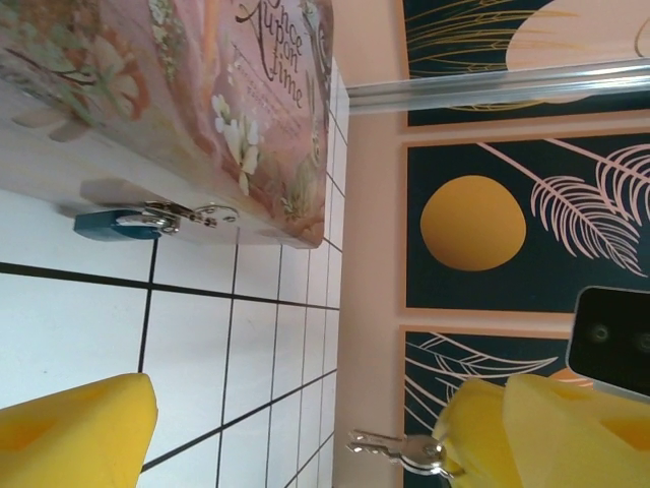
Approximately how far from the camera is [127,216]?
0.152m

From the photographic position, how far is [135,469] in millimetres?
87

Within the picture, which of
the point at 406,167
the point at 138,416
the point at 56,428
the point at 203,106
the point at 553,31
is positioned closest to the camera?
the point at 56,428

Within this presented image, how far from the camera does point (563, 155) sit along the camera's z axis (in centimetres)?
70.3

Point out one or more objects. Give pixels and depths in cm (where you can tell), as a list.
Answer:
- padlock (106, 224): 15.4 cm
- key (394, 448)

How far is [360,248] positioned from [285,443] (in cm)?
40.4

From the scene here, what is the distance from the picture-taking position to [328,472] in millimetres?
621

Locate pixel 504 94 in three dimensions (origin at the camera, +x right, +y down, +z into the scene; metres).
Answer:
(0.334, -0.280, 0.735)

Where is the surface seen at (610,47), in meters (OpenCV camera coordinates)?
(0.466, -0.322, 0.644)

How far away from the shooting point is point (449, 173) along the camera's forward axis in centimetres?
74.9

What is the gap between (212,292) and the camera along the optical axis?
29.1 cm

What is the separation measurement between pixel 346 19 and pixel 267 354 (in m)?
0.513

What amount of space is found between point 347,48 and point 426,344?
52.7 centimetres

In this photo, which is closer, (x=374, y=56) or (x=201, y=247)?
(x=201, y=247)

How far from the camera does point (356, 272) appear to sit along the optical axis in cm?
75.8

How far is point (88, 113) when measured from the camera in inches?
3.19

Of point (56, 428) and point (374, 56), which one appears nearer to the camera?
point (56, 428)

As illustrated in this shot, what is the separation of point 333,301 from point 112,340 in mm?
467
